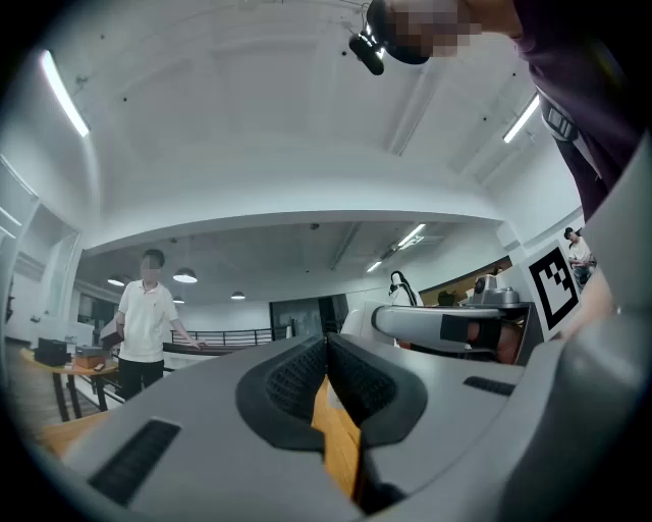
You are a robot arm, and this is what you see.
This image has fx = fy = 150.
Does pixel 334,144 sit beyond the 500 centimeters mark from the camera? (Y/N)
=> N
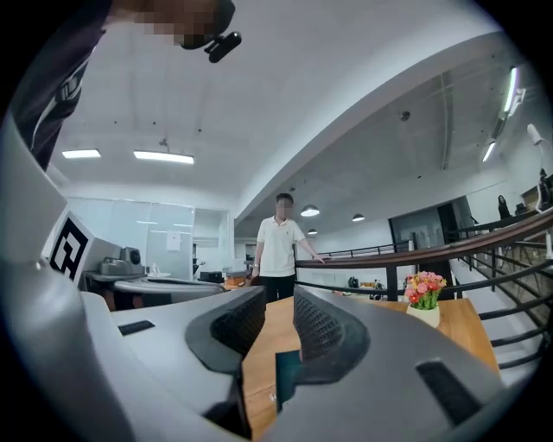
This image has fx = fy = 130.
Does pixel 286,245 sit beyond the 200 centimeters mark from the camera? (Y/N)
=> N
